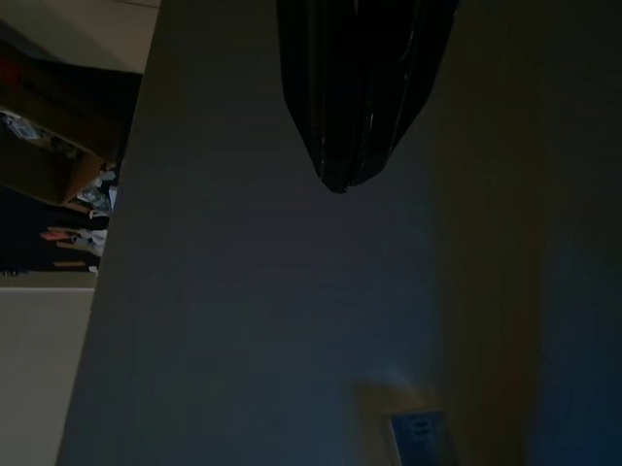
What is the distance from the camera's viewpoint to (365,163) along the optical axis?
0.092 meters

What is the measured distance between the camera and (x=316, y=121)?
79 mm

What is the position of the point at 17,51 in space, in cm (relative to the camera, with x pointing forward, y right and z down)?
(81.4, -62.5, -39.9)

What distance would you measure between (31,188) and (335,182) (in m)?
1.101

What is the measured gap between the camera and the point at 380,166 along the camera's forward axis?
9.3 cm

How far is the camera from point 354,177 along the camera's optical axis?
98 millimetres

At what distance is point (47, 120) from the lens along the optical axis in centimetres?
81.8

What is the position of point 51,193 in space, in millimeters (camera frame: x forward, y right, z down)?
(996, -677, -120)

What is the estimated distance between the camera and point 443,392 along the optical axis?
28.2 centimetres

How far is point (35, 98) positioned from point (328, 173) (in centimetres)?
96.9

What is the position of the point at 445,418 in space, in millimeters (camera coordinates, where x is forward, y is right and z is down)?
(275, 96, 129)

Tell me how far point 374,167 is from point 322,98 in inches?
1.03

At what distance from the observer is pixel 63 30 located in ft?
2.636

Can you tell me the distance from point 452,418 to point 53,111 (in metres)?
0.950

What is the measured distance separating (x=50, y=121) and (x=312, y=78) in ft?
3.164

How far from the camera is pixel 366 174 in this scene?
0.317ft

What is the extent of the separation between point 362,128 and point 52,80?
1.014m

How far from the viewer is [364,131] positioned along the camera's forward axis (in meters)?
0.081
